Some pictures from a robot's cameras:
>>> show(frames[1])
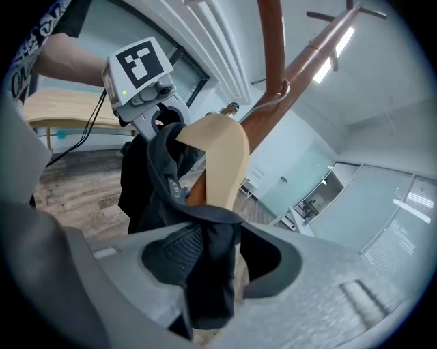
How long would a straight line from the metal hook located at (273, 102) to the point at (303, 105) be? The distance of the metal hook located at (273, 102) from the point at (303, 105) is about 327 cm.
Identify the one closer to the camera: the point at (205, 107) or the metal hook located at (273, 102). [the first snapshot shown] Between the point at (205, 107) and the metal hook located at (273, 102), the one closer to the camera is the metal hook located at (273, 102).
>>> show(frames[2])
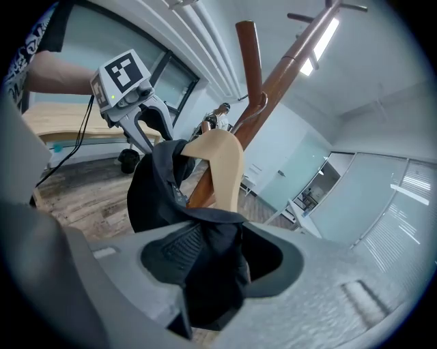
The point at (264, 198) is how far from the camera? From where the picture was taken, the point at (264, 198) is about 281 cm away.
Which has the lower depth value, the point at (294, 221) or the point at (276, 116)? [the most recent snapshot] The nearer to the camera, of the point at (294, 221) and the point at (276, 116), is the point at (276, 116).
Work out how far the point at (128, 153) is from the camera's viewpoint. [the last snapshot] Relative to the camera, the point at (128, 153) sits at a depth of 115 cm.
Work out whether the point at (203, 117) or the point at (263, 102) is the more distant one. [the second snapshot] When the point at (203, 117) and the point at (263, 102) are compared by camera distance, the farther is the point at (203, 117).
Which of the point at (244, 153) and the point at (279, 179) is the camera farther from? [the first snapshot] Seen from the camera, of the point at (244, 153) and the point at (279, 179) the further one is the point at (279, 179).
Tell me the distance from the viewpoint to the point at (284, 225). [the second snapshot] Looking through the camera, the point at (284, 225) is about 248 cm away.
